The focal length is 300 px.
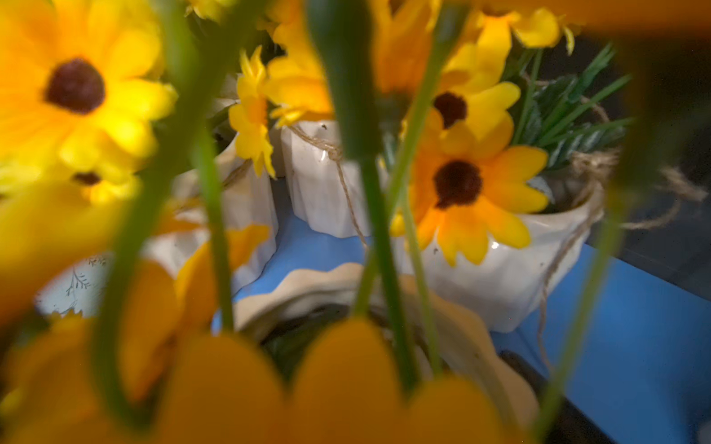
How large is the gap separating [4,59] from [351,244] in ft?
0.55

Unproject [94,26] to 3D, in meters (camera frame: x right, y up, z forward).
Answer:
(-0.072, 0.051, 0.080)

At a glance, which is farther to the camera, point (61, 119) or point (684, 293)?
point (684, 293)

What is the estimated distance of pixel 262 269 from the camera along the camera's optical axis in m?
0.19

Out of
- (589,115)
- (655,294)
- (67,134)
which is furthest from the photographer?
(655,294)

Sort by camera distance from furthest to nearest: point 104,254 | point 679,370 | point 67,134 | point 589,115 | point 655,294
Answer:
point 655,294 → point 679,370 → point 589,115 → point 67,134 → point 104,254

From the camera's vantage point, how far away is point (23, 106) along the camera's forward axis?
7.9 centimetres

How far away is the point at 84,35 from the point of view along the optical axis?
3.17 inches

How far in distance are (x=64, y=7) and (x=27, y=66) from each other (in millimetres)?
18

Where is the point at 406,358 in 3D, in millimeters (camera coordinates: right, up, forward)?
(12, -29, 72)

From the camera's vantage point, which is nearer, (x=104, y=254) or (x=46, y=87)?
(x=104, y=254)

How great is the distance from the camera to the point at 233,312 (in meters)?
0.08

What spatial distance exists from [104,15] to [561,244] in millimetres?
168

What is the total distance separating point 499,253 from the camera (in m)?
0.13

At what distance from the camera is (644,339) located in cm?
17.2

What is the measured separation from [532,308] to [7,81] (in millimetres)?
215

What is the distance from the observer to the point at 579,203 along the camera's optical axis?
0.398 feet

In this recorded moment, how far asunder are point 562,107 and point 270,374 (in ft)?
0.48

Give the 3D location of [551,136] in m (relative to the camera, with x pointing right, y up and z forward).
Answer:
(0.088, 0.036, 0.134)

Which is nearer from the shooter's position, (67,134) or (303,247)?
(67,134)

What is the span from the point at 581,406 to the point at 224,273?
173 mm

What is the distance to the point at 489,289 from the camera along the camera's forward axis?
0.15 meters

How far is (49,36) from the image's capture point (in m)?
0.08
